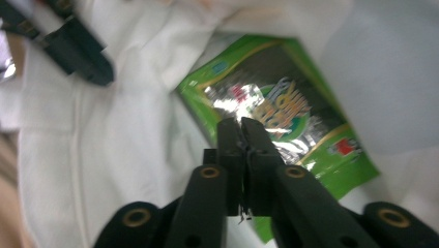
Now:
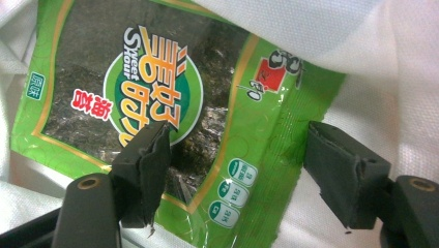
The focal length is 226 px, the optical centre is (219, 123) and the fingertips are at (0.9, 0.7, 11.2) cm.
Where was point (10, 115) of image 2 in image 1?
[194, 66]
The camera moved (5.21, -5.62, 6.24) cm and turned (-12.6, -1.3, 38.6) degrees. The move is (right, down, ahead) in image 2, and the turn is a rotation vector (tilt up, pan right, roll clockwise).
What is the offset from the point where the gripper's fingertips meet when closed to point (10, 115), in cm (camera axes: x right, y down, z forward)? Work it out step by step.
Match in image 1: (194, 66)
Lens distortion: small
Corrected for the turn = (194, 66) rotated by (12.6, 1.3, -38.6) degrees = (148, 43)
Disparity in x = 148 - 10 = 138 px
Pixels from centre = 148 - 219 = -71 px
Depth = (focal length · move right - pixels from centre · move ahead) / disparity = (226 · 5.21 - (-71) · 6.24) / 138 = (1177.46 - (-443.04)) / 138 = 1620.5 / 138 = 11.7 cm
Right of the camera = (x - centre x) · depth / focal length = (10 - 219) · 11.7 / 226 = -10.8 cm
Down from the camera = (y - centre y) · depth / focal length = (115 - 123) · 11.7 / 226 = -0.4 cm
From the fingertips = (right, down, depth) - fingertips = (-10.8, -0.4, 11.7) - (0.9, 0.7, 11.2) = (-11.7, -1.1, 0.5) cm
Is that point where the fingertips would close? no
